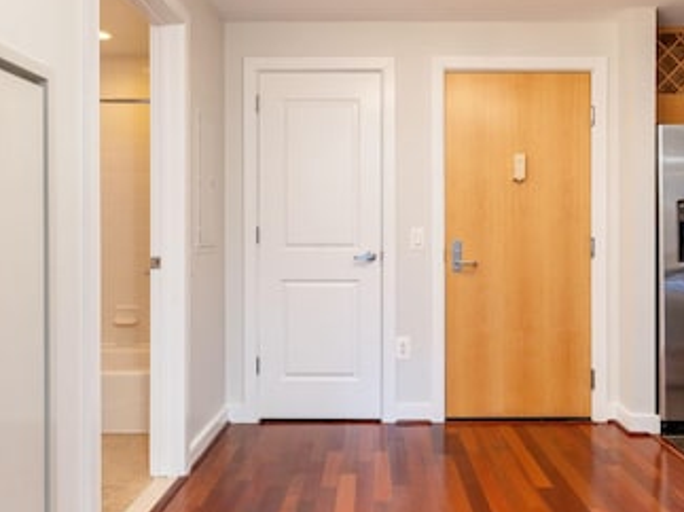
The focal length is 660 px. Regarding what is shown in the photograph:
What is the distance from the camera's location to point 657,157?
11.9ft

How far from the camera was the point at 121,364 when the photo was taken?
4.21 m

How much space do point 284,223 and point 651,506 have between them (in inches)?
93.2

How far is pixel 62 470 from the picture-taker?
6.21 feet

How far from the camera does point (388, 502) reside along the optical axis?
274cm

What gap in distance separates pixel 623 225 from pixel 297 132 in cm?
198

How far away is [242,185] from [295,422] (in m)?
1.45

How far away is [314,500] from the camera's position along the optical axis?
2.78 metres

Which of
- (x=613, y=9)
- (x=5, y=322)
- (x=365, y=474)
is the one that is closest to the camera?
(x=5, y=322)

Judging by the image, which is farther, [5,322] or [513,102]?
[513,102]

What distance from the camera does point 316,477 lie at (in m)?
3.06

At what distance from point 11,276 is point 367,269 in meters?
2.47

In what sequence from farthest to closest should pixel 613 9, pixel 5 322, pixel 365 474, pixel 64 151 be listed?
1. pixel 613 9
2. pixel 365 474
3. pixel 64 151
4. pixel 5 322

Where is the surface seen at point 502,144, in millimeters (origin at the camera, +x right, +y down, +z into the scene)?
(963, -665, 3884)

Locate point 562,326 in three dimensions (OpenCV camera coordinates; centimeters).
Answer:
(132, 42, 391)

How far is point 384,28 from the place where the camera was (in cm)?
386

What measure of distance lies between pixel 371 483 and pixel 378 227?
1.51 meters

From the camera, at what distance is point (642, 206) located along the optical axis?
144 inches

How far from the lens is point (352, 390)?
12.9 ft

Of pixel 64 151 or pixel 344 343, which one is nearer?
pixel 64 151

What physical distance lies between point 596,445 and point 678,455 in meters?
0.39

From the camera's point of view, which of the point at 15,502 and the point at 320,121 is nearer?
the point at 15,502

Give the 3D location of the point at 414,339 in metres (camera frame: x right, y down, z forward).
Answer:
(0.43, 0.50, 3.91)
